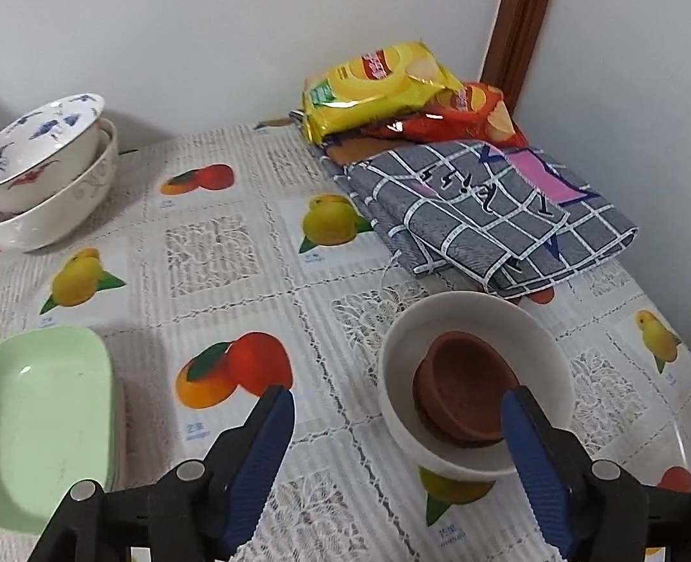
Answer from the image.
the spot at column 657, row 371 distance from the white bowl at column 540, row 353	15.8 centimeters.
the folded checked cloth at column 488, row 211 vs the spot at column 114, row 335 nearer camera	The spot at column 114, row 335.
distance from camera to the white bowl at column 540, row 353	23.2 centimeters.
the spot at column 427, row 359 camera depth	21.3 centimeters.
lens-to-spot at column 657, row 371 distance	26.6 centimeters.
